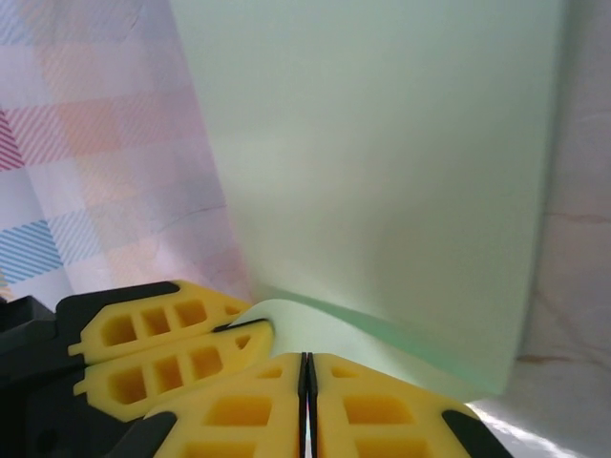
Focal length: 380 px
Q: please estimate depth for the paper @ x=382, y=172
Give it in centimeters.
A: That's 8.7 centimeters.
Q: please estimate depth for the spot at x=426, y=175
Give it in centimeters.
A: That's 7.9 centimeters.
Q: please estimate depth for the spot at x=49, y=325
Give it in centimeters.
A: That's 11.4 centimeters.
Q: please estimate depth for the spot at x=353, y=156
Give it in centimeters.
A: That's 9.1 centimeters.
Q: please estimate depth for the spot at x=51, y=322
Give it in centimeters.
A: That's 11.5 centimeters.
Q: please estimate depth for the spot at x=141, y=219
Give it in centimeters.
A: That's 22.8 centimeters.
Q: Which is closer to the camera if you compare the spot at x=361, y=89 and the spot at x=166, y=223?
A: The spot at x=361, y=89, by the look of it.
